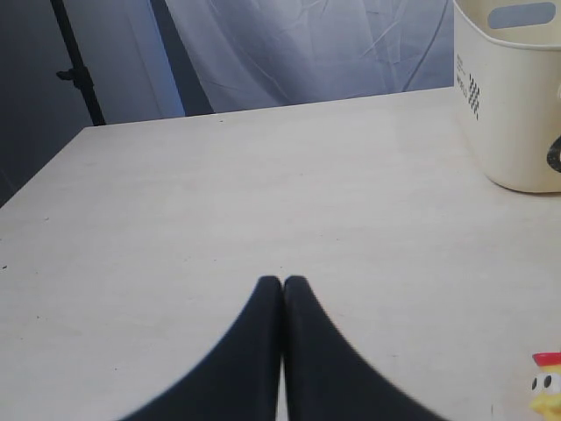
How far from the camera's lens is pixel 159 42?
0.957 metres

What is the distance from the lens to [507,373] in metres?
0.274

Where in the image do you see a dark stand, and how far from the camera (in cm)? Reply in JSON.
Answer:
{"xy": [74, 70], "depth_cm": 79.7}

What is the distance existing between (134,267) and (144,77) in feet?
2.319

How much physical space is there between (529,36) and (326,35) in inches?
13.49

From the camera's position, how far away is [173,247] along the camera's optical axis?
43.1 cm

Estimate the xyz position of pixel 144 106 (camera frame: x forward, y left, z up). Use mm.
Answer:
(1043, 326, 203)

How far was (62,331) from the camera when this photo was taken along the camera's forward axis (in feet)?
1.189

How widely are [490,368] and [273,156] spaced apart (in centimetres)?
35.0

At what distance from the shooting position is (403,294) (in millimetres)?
338

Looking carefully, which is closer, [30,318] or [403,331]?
[403,331]

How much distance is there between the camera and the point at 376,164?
501 mm

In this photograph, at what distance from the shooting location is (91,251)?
44.7 centimetres

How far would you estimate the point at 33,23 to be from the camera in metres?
0.851

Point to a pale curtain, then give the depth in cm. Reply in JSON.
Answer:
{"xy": [307, 44], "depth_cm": 81.3}

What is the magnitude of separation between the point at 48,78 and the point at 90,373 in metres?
0.778

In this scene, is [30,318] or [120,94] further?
[120,94]

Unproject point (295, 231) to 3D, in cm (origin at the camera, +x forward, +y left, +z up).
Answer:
(42.3, -1.6, -4.0)

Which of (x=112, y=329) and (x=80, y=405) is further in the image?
(x=112, y=329)
